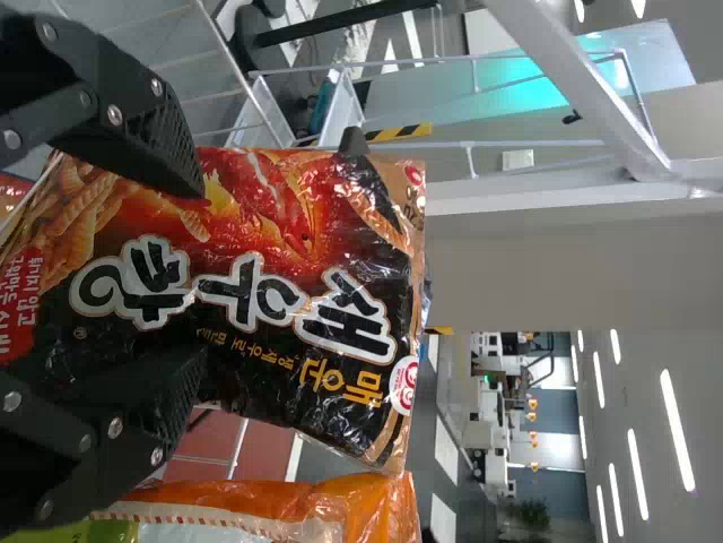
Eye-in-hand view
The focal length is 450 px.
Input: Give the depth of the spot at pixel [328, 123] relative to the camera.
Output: about 174.2 cm
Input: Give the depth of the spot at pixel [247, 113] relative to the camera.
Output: about 193.9 cm
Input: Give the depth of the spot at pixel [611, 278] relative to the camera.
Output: about 168.7 cm
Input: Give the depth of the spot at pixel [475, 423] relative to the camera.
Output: about 708.2 cm
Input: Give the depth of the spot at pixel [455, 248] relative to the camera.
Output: about 173.6 cm
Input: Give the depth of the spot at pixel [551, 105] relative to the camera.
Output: about 182.7 cm
